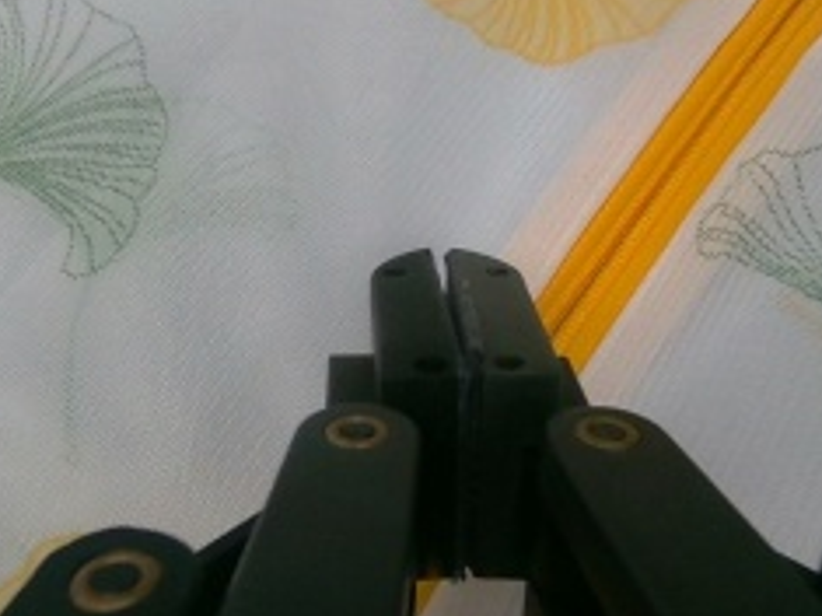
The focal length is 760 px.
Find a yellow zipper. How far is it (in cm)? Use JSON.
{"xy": [648, 222], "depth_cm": 11.8}
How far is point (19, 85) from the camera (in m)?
0.126
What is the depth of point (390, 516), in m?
0.063
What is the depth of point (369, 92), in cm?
12.5
